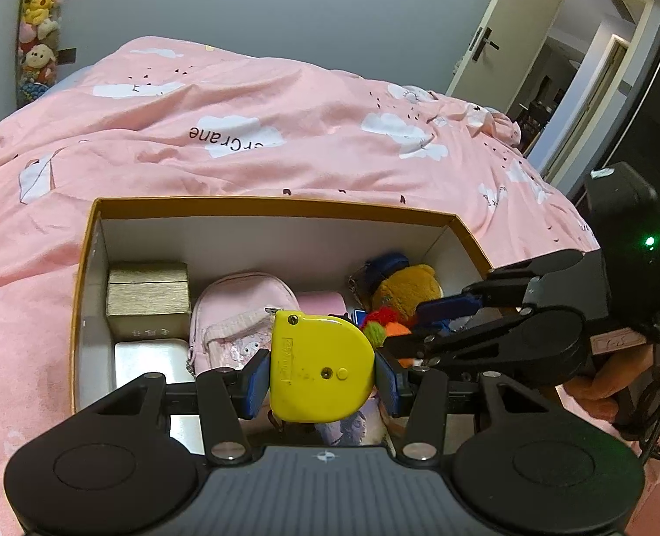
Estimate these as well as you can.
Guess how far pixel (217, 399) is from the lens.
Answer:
It's 8.1 cm away.
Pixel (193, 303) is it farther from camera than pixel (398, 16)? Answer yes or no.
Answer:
no
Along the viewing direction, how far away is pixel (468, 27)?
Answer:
Close to 147.4 cm.
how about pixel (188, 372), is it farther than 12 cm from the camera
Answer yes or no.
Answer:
yes
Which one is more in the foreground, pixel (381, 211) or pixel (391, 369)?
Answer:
Closer: pixel (391, 369)
